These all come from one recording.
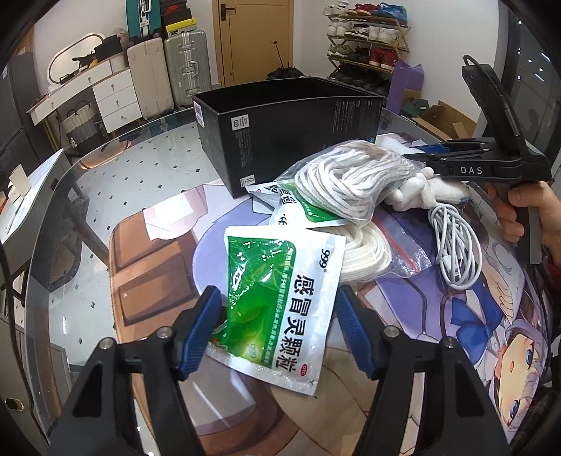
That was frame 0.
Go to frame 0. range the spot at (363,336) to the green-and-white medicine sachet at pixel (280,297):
4.2 cm
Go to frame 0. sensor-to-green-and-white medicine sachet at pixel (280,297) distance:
9.7 cm
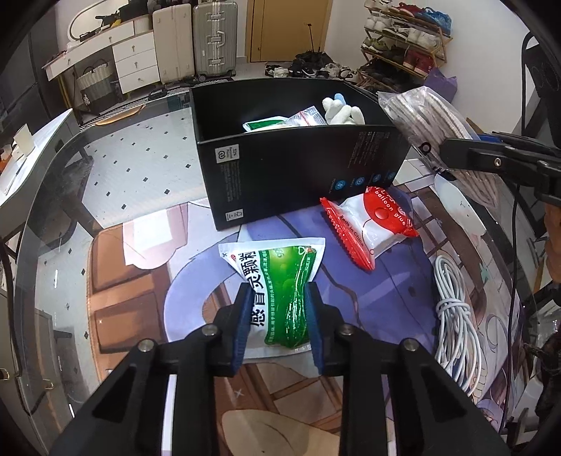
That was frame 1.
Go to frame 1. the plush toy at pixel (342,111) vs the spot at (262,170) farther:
the plush toy at pixel (342,111)
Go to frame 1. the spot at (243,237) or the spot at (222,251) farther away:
the spot at (243,237)
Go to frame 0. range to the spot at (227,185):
17.8 cm
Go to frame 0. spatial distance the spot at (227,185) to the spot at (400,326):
17.0 cm
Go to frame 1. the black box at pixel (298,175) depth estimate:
14.0 cm
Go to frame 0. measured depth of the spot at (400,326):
11.0 cm
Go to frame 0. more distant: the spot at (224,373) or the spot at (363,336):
the spot at (224,373)
